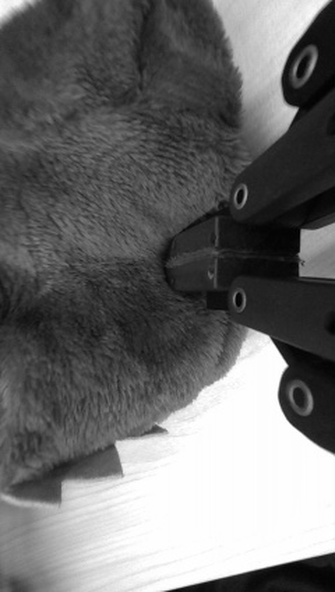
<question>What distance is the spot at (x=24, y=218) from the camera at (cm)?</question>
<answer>9.1</answer>
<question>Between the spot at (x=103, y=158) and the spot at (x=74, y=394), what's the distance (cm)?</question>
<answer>6.4</answer>
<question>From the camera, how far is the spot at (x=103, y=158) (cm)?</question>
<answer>7.5</answer>
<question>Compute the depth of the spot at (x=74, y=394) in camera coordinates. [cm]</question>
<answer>8.6</answer>
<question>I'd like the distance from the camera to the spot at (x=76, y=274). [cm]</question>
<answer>9.6</answer>
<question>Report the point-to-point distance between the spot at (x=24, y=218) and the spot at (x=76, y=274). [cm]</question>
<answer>2.2</answer>
